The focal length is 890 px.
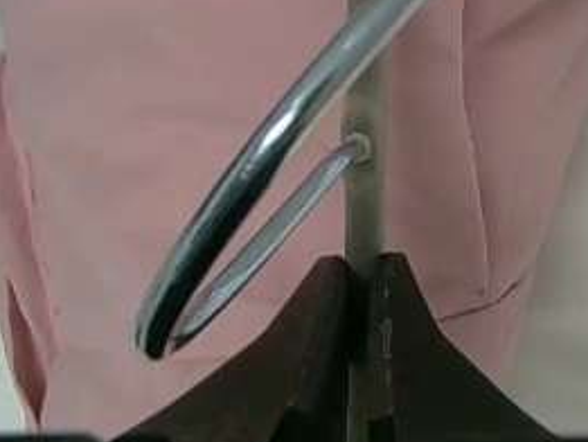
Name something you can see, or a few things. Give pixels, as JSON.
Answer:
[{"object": "metal hook", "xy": [309, 91]}]

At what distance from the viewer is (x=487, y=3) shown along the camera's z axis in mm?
179

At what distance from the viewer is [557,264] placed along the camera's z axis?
263mm

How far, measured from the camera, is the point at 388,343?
0.102m

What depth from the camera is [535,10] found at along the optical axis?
0.185m

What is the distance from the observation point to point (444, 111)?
0.174 m

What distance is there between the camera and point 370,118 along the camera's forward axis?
0.143 metres
